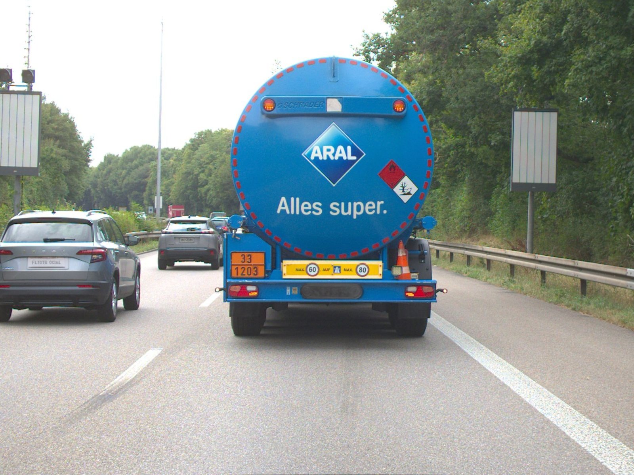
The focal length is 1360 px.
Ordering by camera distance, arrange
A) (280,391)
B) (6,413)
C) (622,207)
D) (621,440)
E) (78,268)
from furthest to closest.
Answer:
(622,207), (78,268), (280,391), (6,413), (621,440)

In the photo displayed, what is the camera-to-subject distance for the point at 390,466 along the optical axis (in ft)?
26.7

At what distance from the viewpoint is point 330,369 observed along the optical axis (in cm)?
1322

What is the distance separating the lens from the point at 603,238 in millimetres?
37797

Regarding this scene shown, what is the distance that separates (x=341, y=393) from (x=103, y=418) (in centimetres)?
240

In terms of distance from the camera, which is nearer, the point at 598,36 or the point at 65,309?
the point at 65,309

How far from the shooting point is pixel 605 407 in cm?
1077

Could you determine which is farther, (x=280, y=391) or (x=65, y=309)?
(x=65, y=309)

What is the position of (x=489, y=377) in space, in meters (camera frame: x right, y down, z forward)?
(1.64, 1.32, 12.88)

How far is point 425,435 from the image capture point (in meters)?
9.24

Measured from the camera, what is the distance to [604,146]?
42307mm

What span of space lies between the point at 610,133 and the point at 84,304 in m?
27.9

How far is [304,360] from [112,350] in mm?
2348

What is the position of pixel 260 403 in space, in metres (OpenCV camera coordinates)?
(-0.45, 1.31, 10.85)

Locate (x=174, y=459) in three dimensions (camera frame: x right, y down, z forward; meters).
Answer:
(-0.87, 1.35, 8.28)

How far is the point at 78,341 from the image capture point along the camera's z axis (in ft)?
54.2

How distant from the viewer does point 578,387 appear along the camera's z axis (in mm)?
12076

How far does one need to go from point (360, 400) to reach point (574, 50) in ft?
55.3

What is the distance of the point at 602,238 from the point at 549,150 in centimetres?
290

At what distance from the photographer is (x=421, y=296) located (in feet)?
48.5

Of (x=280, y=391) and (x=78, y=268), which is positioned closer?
(x=280, y=391)

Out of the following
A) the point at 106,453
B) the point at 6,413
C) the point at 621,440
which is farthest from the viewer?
the point at 6,413

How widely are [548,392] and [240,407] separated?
109 inches
